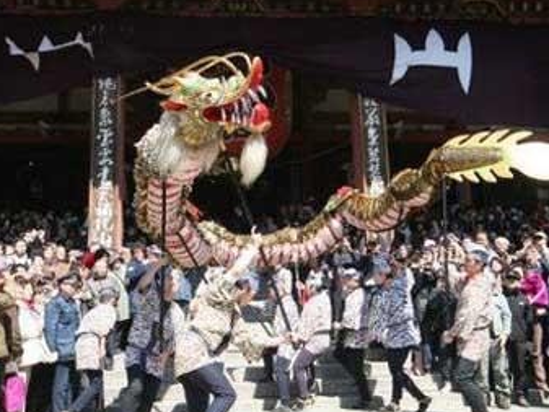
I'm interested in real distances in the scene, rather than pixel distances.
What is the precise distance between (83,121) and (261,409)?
9408mm

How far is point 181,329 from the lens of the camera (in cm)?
477

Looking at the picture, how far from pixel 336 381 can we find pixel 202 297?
3.31 meters

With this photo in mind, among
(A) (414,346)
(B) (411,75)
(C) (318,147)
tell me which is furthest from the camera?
(C) (318,147)

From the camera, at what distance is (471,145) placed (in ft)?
13.6

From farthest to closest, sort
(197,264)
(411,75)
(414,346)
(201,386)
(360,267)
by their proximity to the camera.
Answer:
1. (411,75)
2. (360,267)
3. (414,346)
4. (197,264)
5. (201,386)

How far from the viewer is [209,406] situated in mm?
4718

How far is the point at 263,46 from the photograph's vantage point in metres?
9.88

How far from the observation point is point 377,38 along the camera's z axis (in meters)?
9.91

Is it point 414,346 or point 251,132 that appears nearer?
point 251,132

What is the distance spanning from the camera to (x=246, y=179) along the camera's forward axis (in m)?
4.96

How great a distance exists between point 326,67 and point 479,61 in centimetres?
257

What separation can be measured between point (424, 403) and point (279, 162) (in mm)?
8911

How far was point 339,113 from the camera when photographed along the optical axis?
567 inches

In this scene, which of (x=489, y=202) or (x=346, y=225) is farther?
(x=489, y=202)

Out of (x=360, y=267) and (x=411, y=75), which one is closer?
(x=360, y=267)

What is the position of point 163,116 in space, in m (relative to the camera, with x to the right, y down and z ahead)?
(-0.84, -0.68, 4.71)

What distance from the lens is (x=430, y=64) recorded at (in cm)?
993

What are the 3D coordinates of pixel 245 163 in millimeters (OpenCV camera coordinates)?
(-229, -333, 4887)

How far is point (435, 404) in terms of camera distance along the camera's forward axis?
6.94 meters

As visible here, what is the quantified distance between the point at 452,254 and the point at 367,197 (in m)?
3.08

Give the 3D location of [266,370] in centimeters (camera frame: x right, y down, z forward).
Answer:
(-9, 196, 735)

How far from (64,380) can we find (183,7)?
654 centimetres
